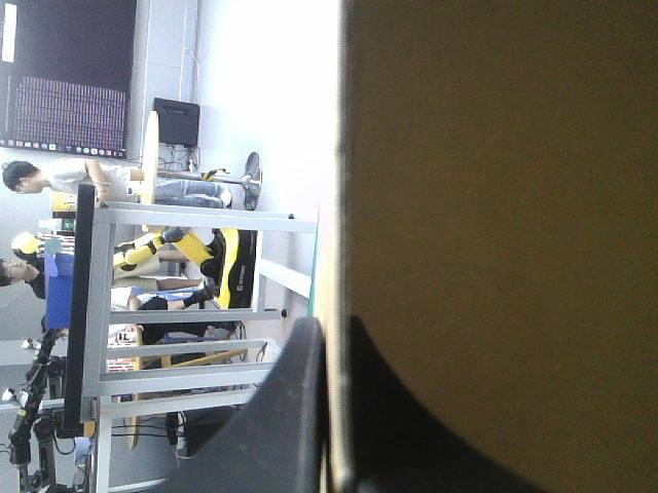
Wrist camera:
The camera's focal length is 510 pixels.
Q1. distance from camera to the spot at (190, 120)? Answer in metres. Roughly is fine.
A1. The spot at (190, 120) sits about 5.33 m away.

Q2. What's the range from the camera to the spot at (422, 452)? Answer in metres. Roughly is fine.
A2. The camera is 0.07 m from the spot at (422, 452).

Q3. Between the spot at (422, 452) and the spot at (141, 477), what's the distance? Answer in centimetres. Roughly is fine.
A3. 285 cm

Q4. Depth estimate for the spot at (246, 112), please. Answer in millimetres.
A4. It's roughly 3928 mm from the lens.

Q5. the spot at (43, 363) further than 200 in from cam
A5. no

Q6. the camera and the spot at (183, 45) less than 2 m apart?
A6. no

